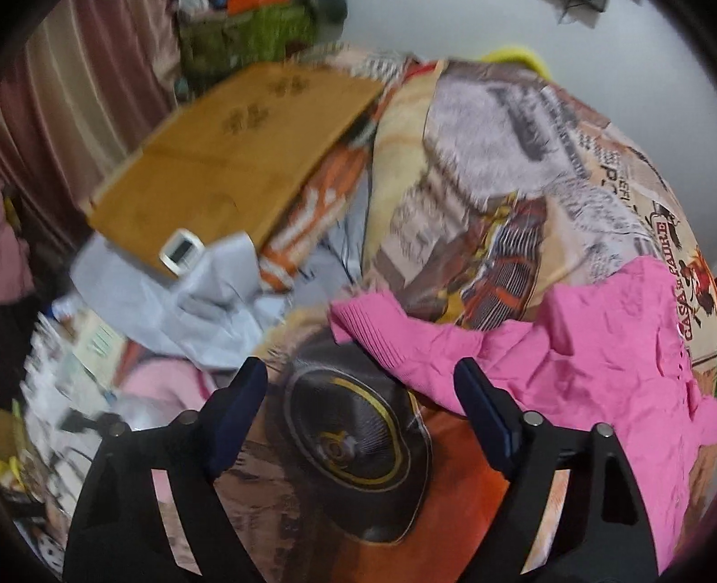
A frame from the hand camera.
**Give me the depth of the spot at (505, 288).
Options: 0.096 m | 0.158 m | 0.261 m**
0.261 m

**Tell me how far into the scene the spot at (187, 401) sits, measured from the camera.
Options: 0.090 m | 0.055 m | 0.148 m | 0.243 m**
0.243 m

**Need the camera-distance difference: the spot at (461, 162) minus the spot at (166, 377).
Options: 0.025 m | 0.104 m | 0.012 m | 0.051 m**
0.051 m

